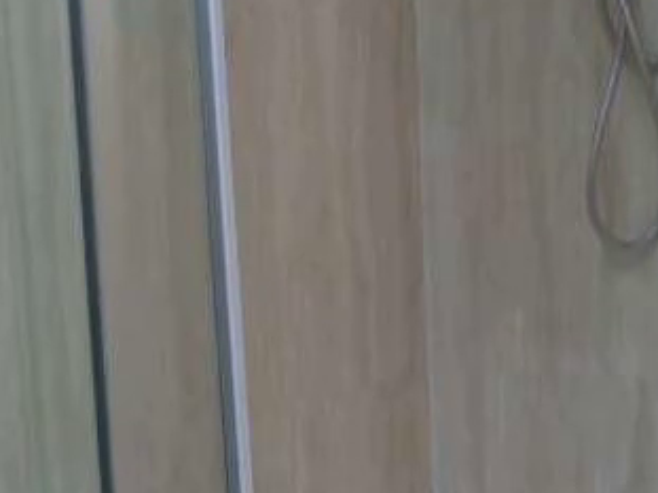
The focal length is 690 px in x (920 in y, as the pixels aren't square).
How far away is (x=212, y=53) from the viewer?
0.43m

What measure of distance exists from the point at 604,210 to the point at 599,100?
128mm

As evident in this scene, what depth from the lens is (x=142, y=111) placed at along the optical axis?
91.8 centimetres

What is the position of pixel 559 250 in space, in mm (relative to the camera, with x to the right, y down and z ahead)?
(378, 4, 1095)

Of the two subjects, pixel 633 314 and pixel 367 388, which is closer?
pixel 633 314

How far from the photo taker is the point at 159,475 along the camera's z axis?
0.90 meters

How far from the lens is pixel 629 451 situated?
100.2 centimetres

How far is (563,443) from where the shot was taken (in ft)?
3.54

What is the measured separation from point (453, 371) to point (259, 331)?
1.307 feet

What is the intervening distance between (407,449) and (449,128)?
44.6cm

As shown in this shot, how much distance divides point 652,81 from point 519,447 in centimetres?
48.6

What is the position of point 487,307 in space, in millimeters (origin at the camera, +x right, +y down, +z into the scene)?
(282, 80, 1187)

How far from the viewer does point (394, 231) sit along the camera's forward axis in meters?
1.25

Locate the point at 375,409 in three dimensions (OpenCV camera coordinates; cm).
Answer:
(8.5, 21.4, 119.1)

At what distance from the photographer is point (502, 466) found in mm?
1158

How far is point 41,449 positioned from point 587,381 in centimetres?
78.1

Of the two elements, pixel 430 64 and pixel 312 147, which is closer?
pixel 312 147

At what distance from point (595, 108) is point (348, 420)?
546 mm

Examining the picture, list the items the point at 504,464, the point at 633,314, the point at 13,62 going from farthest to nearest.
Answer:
the point at 504,464, the point at 633,314, the point at 13,62

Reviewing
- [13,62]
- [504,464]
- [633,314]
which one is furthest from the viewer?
[504,464]

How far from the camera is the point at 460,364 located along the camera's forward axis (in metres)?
1.23

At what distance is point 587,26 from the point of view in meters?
1.07

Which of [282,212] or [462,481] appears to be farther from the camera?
[462,481]
